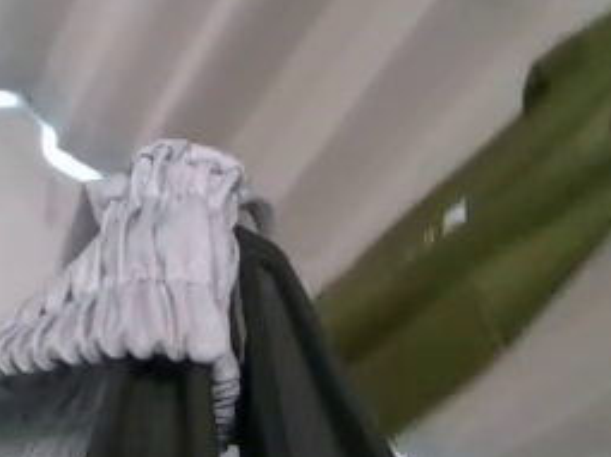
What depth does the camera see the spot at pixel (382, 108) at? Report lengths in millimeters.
1245 mm

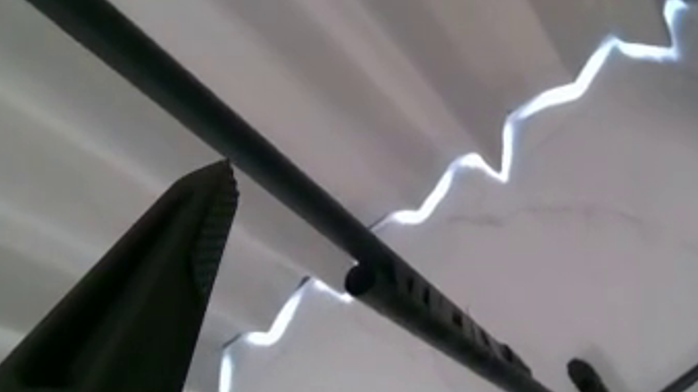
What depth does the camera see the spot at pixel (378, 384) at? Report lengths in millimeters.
1294 mm

